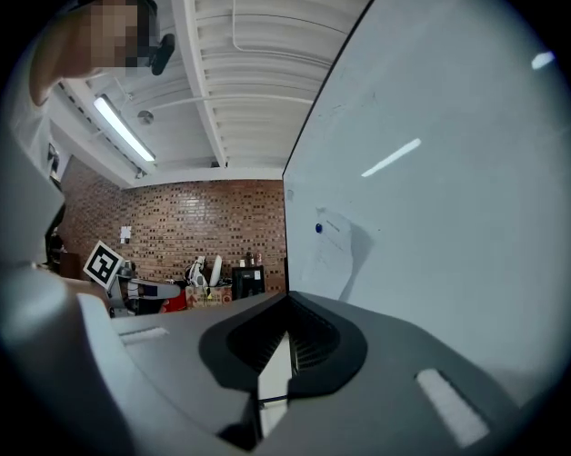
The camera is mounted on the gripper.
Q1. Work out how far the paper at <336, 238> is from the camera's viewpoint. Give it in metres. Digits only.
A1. 0.330

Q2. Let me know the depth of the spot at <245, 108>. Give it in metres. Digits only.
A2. 1.233

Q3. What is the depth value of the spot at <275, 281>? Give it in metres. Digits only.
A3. 2.010

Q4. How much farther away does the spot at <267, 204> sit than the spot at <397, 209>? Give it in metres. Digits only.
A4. 1.954

